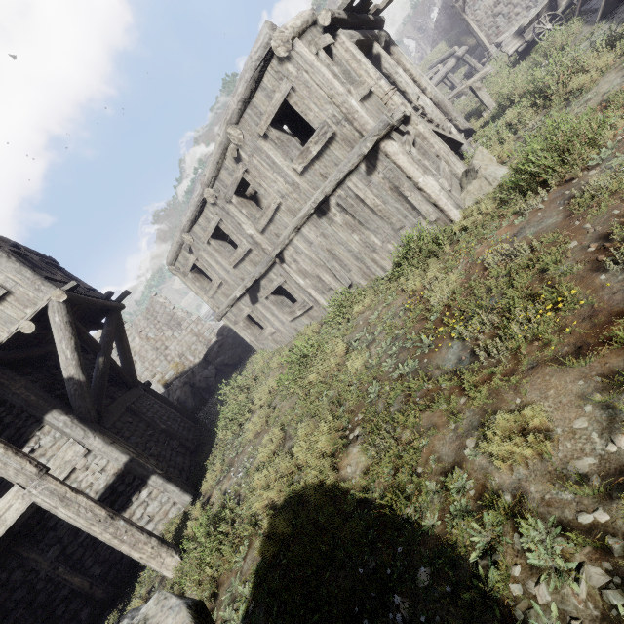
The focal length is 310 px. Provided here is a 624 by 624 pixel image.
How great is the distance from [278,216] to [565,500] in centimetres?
827

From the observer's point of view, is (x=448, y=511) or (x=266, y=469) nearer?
(x=448, y=511)

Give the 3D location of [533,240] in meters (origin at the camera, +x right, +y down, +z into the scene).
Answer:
(3.01, -0.97, 4.23)

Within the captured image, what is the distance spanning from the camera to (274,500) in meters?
4.93

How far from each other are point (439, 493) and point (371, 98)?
8240 millimetres

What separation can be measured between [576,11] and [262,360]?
59.6ft

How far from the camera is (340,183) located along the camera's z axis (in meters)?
7.45

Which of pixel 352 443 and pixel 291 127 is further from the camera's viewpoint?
pixel 291 127

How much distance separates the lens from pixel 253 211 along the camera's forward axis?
30.1 ft

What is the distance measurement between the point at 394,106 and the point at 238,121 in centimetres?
389

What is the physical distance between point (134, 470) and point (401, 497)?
744 cm

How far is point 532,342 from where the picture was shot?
3.26m

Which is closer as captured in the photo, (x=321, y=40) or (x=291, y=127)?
(x=321, y=40)

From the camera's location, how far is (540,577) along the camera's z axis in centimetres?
193

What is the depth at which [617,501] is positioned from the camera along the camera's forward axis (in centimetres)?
195

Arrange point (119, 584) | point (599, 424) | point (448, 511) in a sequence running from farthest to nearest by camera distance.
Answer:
point (119, 584)
point (448, 511)
point (599, 424)

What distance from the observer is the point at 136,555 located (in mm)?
5727

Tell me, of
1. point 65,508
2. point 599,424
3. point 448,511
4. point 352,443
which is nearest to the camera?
point 599,424

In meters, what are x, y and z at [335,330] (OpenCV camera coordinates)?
(0.66, 0.50, 8.59)

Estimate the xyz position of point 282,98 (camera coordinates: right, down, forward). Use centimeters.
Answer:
(-64, -461, 676)

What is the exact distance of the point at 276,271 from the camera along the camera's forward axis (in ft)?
33.5

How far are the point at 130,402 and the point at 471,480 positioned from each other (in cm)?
1103

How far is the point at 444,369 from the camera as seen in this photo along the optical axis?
3984 mm
